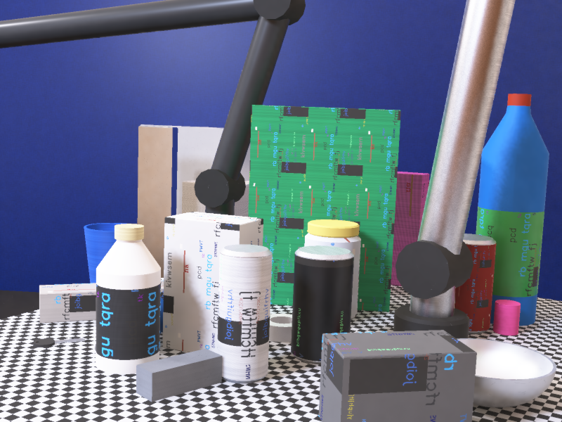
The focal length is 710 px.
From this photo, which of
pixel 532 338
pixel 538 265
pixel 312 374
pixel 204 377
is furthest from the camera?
pixel 538 265

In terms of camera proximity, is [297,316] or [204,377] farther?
[297,316]

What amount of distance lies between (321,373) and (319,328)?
138 mm

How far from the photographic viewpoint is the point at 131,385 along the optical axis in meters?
0.694

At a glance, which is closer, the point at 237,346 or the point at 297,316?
the point at 237,346

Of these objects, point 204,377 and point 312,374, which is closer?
point 204,377

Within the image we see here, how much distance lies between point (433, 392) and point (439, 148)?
337 millimetres

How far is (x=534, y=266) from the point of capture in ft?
3.125

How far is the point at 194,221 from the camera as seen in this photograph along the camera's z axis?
0.776 metres

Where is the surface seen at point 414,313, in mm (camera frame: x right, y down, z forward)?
(164, 125, 863)

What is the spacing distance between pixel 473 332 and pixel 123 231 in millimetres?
466

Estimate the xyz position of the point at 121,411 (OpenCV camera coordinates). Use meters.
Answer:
(-0.143, 0.179, 0.632)

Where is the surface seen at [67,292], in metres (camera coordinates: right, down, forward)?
(-0.270, 0.103, 0.892)

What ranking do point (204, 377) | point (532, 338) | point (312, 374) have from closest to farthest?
point (204, 377)
point (312, 374)
point (532, 338)

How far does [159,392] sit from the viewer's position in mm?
659

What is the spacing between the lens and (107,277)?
2.342 ft

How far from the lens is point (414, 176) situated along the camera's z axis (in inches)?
44.75

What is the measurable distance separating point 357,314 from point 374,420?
406 mm

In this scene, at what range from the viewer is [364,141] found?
97.4 cm

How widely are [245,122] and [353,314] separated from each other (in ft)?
1.175

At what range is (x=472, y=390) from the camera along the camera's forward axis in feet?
1.945

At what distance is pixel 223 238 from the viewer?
2.504 ft

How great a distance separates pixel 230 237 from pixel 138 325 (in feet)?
0.436
